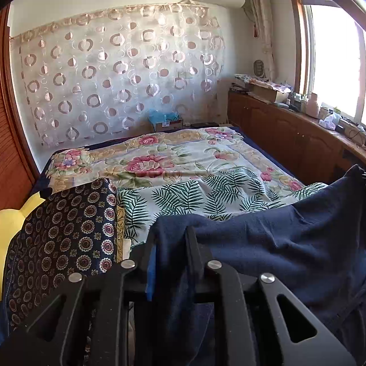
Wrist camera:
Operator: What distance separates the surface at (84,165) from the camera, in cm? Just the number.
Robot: 92.6
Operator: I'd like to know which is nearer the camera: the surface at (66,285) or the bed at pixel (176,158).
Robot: surface at (66,285)
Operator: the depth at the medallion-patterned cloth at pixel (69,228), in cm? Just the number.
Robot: 14.2
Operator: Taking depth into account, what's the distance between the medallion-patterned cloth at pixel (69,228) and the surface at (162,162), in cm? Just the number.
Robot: 82.4
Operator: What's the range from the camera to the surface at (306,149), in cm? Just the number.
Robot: 111.9
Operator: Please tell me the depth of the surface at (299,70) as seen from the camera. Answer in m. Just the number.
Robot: 1.179
